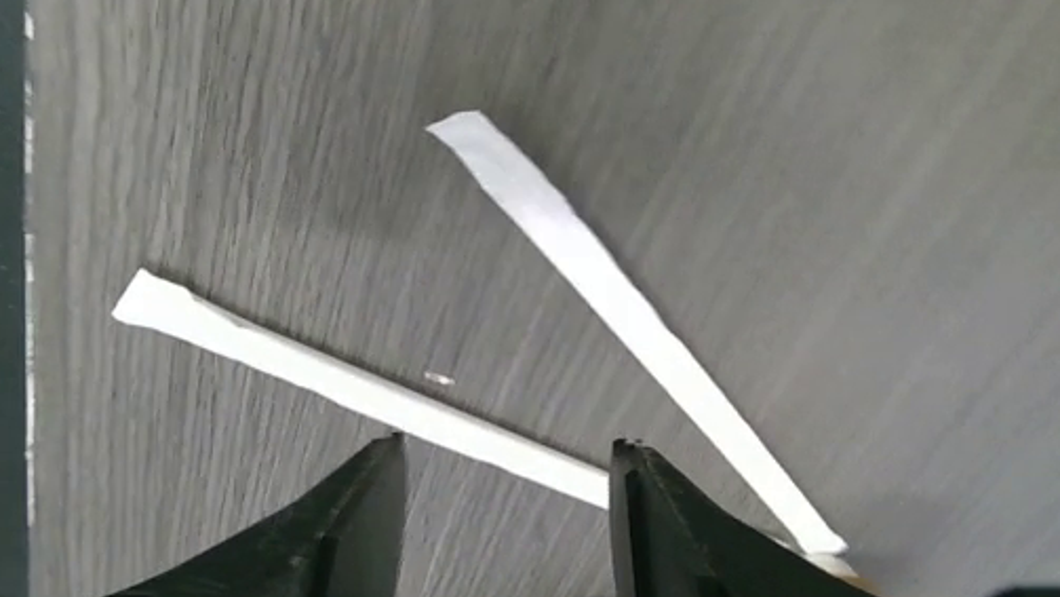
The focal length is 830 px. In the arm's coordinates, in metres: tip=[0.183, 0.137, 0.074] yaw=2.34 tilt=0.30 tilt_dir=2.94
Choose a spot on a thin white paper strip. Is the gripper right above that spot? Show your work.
Thin white paper strip: at (506, 174)
Where the gripper would land: (448, 267)
Error right in the picture ~ 0.014 m
Error up in the picture ~ 0.023 m
Picture right, in the arm's axes = (cos(yaw), sin(yaw)) = (cos(2.34), sin(2.34)) = (-0.696, 0.718)
Picture up, in the arm's axes = (-sin(yaw), cos(yaw)) = (-0.718, -0.696)
Move = error right * picture right + error up * picture up = 0.014 * (-0.696, 0.718) + 0.023 * (-0.718, -0.696) = (-0.026, -0.006) m
Goal = tip + move = (0.183, 0.137) + (-0.026, -0.006) = (0.157, 0.131) m
Distance to move = sqrt((-0.026)**2 + (-0.006)**2) = 0.027 m
Lined up (within 0.02 m)? 0.027 >= 0.02, so no
